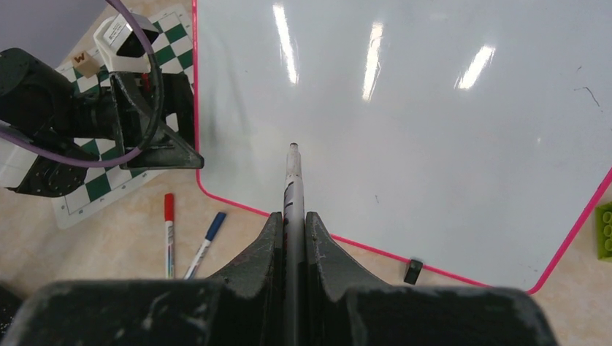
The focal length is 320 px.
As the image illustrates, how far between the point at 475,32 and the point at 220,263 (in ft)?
1.254

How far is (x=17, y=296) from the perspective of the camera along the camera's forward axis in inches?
17.58

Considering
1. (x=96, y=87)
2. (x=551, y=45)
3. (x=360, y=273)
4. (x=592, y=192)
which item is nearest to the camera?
(x=360, y=273)

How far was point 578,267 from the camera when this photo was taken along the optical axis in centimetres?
35.7

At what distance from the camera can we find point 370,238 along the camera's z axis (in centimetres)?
37.0

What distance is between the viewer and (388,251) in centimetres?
36.7

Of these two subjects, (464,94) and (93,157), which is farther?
(93,157)

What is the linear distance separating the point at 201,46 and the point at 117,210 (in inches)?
11.41

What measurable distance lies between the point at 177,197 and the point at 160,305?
47.0 centimetres

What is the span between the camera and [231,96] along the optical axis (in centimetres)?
35.6

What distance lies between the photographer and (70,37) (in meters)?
0.647

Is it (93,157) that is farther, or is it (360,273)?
(93,157)

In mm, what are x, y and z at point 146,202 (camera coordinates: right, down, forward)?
(-239, 44, 471)

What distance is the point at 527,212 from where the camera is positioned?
0.282 meters

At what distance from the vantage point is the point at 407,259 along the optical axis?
1.178ft

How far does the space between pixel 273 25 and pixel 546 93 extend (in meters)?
0.244

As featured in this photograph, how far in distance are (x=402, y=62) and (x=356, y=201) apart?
0.157 m

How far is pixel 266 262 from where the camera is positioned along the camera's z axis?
0.083 metres

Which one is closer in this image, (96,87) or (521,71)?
(521,71)

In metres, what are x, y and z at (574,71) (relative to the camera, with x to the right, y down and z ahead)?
(0.200, -0.076, 0.233)

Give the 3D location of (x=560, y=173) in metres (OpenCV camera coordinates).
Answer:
(0.212, 0.000, 0.260)

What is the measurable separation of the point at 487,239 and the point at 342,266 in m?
0.286

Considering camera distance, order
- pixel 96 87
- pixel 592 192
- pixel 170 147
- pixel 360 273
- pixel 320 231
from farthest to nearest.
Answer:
pixel 96 87 > pixel 170 147 > pixel 592 192 > pixel 320 231 > pixel 360 273
